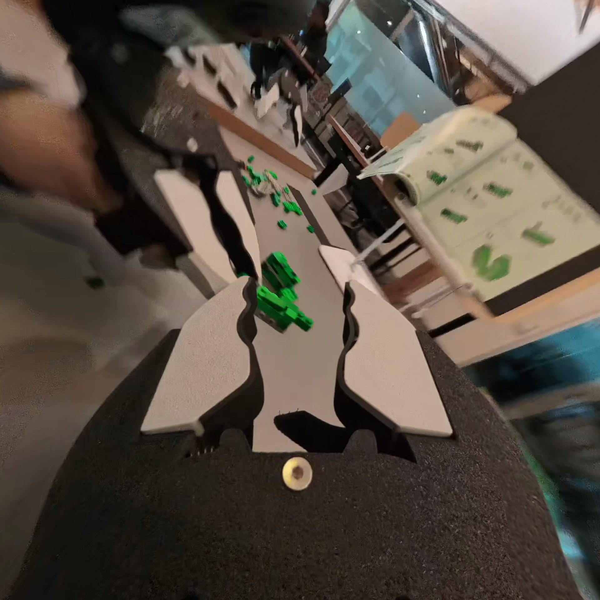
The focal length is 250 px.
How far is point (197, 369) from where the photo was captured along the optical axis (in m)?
0.076

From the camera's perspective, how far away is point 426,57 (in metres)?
3.830

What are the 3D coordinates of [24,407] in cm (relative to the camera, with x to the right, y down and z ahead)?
(-13.5, 5.3, 12.4)

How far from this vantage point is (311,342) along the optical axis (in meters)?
0.318

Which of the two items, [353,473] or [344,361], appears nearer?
[353,473]

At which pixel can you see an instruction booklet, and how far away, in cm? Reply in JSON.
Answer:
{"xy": [487, 201], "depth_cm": 40.2}

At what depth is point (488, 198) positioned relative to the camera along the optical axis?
0.402m

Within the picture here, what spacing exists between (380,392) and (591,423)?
4.141m

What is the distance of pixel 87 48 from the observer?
102 millimetres

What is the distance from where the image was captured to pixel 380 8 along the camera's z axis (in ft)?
12.968

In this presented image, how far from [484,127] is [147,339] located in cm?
54.2

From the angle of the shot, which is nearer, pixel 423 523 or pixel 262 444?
pixel 423 523

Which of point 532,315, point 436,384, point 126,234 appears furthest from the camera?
point 532,315

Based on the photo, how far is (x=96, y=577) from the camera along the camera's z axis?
3.8 centimetres

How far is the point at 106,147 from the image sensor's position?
0.106 meters

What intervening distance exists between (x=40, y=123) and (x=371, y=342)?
179 mm

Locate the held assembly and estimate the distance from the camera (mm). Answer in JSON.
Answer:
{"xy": [282, 311], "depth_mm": 172}

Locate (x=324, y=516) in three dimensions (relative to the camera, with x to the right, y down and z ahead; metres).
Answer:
(0.004, 0.038, 0.044)

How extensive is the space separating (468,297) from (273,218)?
13.50 inches
